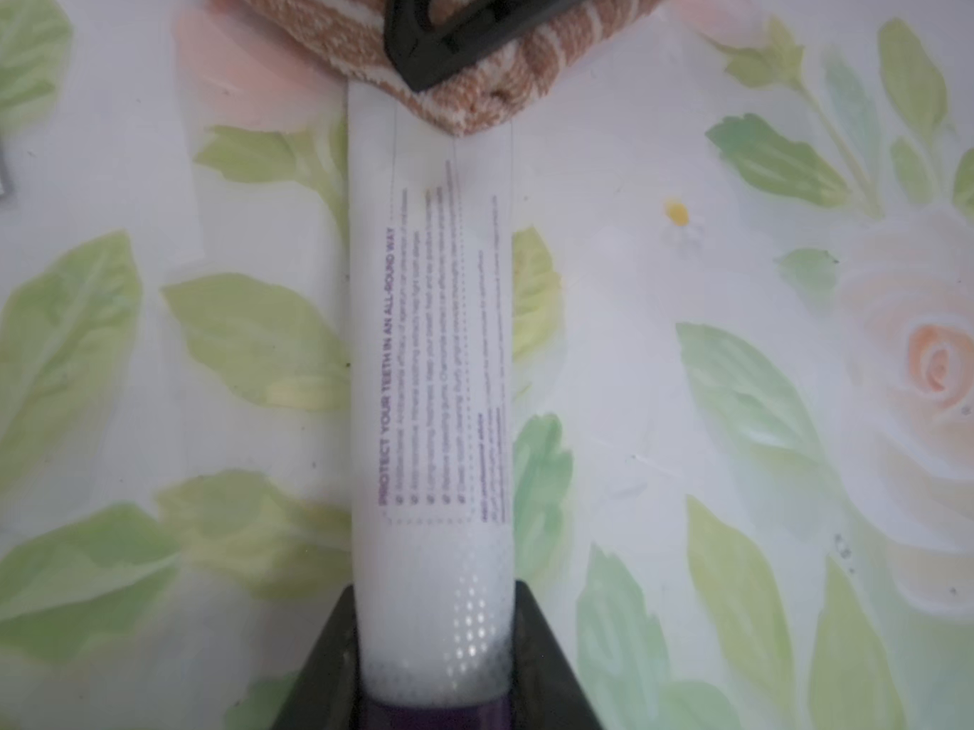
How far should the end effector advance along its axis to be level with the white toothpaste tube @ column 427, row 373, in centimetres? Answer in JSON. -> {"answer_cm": 3}
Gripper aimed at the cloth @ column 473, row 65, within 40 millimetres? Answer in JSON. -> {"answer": false}
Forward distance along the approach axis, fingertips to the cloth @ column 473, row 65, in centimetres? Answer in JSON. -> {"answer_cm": 7}
